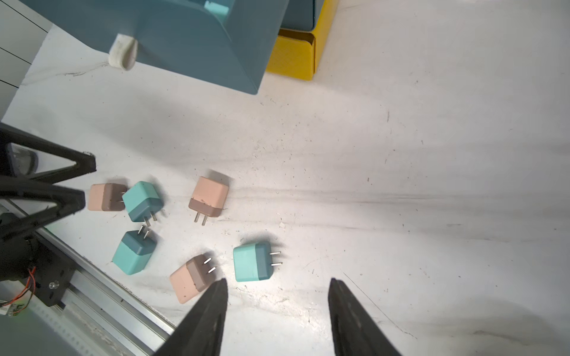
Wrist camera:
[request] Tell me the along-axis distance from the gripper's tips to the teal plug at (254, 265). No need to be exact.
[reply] approx. 115 mm
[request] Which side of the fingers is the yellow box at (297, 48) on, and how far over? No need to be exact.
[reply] 22 mm to the right
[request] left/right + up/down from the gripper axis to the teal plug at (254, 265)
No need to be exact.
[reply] 32 mm to the left / 114 mm down
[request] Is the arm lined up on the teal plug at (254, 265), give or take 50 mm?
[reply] no
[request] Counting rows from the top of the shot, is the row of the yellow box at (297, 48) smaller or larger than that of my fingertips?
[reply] smaller
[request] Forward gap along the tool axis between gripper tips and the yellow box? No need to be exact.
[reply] approx. 227 mm
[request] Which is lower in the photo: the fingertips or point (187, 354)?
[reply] point (187, 354)
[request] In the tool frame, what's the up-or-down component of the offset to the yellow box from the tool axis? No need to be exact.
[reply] 111 mm up
